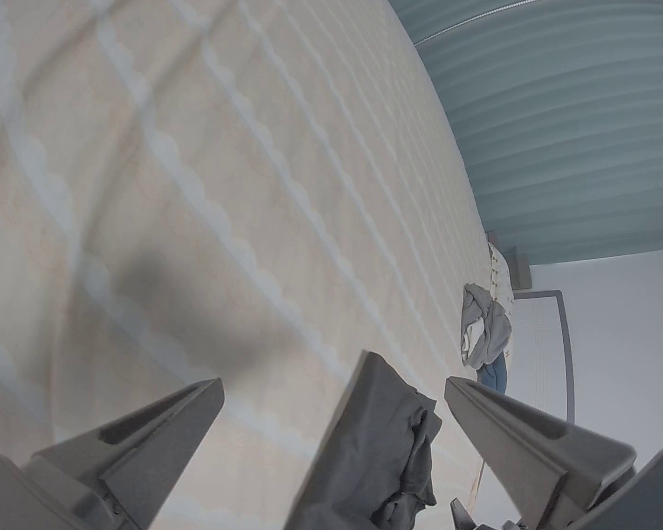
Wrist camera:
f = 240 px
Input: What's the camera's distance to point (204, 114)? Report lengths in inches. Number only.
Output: 5.5
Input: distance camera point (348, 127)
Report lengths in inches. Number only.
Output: 10.7
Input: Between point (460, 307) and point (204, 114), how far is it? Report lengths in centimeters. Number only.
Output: 65.9
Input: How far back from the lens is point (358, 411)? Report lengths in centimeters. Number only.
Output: 20.5
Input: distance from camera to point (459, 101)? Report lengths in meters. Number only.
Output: 1.076
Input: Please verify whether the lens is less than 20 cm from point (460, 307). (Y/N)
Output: N
